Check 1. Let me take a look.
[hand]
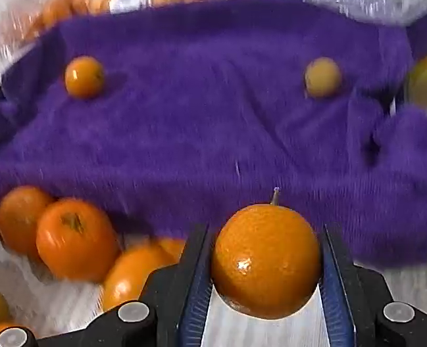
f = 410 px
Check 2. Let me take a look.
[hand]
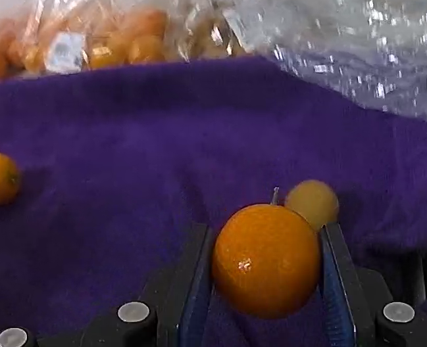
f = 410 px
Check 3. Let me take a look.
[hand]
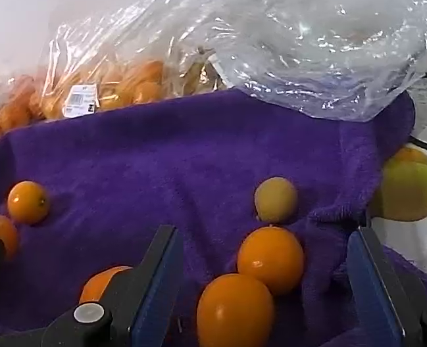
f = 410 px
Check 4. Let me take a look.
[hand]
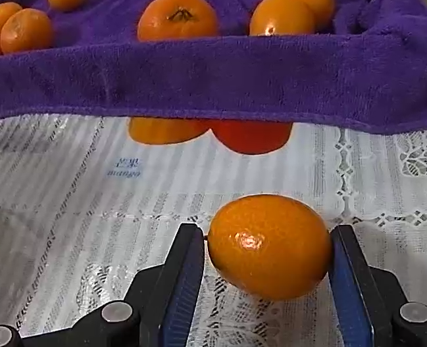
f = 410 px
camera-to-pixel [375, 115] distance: 0.163 metres
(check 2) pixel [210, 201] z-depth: 0.204 metres
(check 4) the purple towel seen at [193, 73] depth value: 0.181 metres
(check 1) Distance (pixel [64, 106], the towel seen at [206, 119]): 0.137 metres
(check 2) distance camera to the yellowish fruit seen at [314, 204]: 0.165 metres
